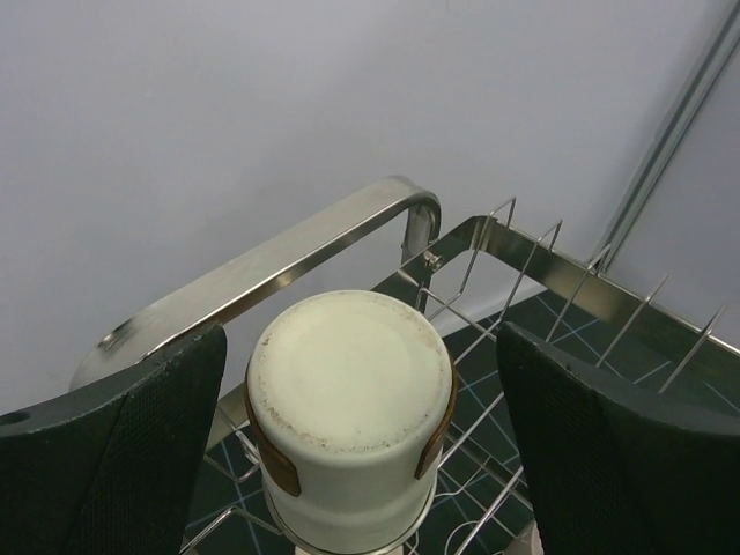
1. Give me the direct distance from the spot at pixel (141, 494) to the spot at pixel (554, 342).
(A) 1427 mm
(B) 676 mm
B
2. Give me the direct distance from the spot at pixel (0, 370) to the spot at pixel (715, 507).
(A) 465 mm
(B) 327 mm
A
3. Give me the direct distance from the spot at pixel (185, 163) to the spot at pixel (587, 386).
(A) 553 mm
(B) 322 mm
B
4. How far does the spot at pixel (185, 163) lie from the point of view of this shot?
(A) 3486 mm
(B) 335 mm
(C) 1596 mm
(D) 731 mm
B
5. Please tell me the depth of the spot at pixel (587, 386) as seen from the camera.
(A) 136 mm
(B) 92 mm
B
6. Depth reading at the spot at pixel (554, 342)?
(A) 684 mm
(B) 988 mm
A
